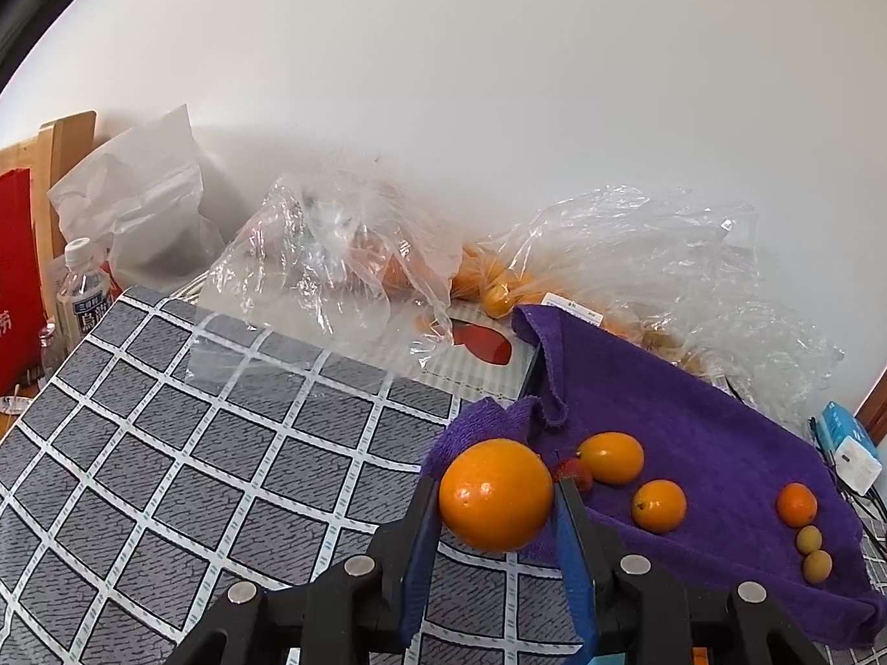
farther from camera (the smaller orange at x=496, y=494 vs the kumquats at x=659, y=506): The kumquats.
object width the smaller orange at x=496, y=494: 32 mm.
